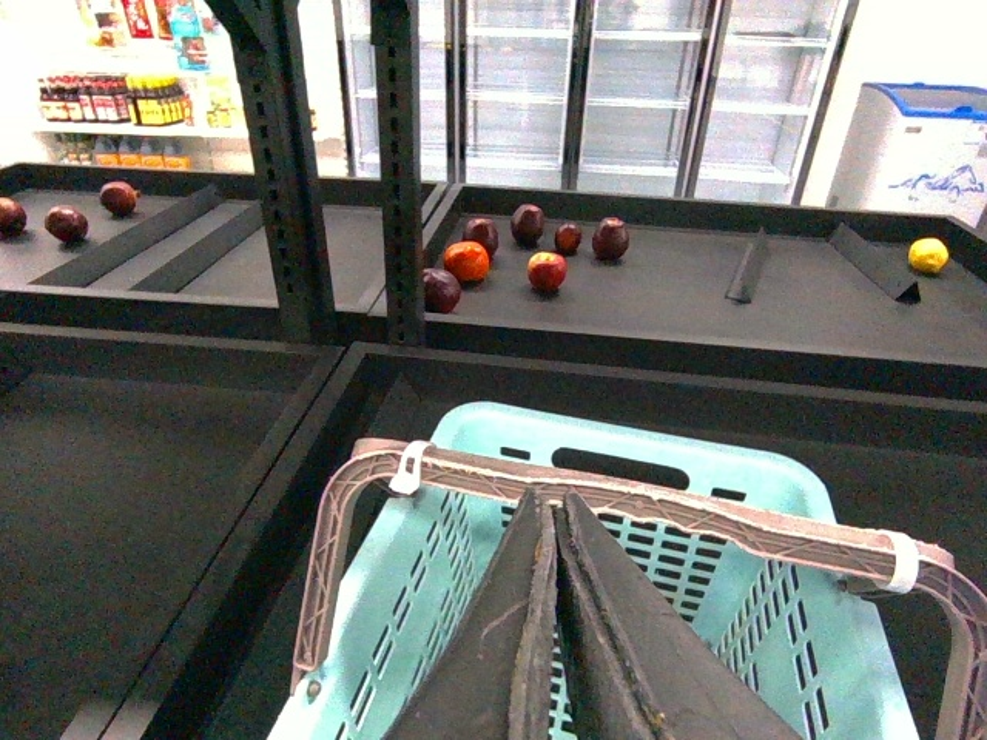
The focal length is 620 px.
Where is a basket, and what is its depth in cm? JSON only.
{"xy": [804, 640], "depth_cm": 37.3}
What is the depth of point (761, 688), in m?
0.411
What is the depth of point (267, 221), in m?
0.773
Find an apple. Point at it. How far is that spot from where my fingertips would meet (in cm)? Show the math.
Where the fingertips would meet: pixel (546, 507), depth ~ 10.2 cm
Apple: pixel (546, 265), depth ~ 122.3 cm
Ahead = object depth - fingertip depth = 122.3 - 10.2 = 112.1 cm
Right of the fingertips ~ 9.8 cm
Down from the fingertips ~ -24.4 cm
Total distance = sqrt(ahead**2 + right**2 + down**2) = sqrt(112.1**2 + 9.8**2 + (-24.4)**2) = 115.1 cm
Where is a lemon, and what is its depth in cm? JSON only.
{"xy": [927, 255], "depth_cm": 132.5}
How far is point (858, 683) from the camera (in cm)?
31.3
